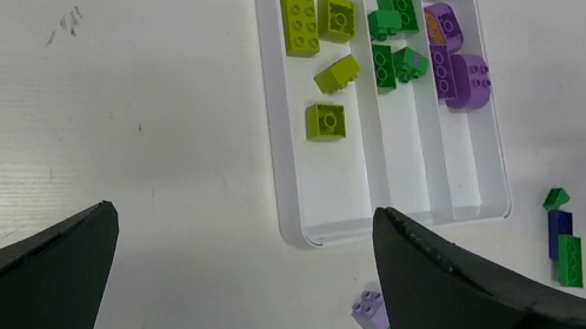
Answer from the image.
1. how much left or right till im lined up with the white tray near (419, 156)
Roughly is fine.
right by 18 centimetres
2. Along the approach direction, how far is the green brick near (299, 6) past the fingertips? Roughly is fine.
about 32 centimetres
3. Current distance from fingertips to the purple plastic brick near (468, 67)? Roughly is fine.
about 45 centimetres
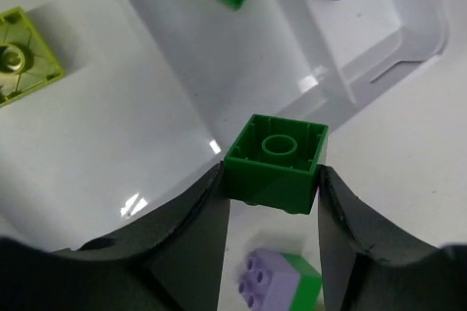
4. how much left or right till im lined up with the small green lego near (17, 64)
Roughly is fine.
left by 11 centimetres
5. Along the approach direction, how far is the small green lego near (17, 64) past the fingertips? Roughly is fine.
about 4 centimetres
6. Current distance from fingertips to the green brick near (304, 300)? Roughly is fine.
about 13 centimetres
